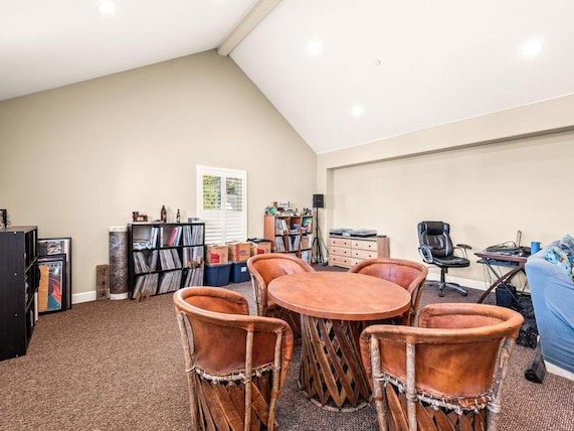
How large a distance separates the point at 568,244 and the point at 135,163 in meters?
5.41

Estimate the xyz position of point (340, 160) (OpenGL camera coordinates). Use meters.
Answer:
(1.17, 1.22, -6.51)

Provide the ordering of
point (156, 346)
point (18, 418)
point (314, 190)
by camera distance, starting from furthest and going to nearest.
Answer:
point (314, 190) > point (156, 346) > point (18, 418)

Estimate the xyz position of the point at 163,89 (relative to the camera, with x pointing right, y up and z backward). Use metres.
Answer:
(-2.00, 2.04, -4.64)

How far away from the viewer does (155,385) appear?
6.74 feet

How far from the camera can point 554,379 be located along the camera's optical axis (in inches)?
88.9

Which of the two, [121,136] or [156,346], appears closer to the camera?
[156,346]

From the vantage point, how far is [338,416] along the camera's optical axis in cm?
178

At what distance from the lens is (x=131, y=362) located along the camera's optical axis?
2363 millimetres

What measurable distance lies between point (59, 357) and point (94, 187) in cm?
242

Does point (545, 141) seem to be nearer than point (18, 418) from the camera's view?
No

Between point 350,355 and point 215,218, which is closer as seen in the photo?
point 350,355

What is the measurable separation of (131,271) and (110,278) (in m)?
0.29

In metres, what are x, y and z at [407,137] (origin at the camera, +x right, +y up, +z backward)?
(2.16, 1.40, -5.30)

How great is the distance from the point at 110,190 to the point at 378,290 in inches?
155

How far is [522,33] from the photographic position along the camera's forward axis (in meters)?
3.33

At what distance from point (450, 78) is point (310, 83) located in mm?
2256

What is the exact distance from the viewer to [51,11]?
7.25 feet

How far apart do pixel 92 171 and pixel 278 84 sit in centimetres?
361

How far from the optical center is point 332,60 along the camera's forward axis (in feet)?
15.3

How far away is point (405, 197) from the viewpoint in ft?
18.7

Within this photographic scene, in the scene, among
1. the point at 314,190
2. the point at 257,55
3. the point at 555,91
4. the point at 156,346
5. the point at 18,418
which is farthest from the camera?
the point at 314,190

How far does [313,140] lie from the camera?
22.0 ft
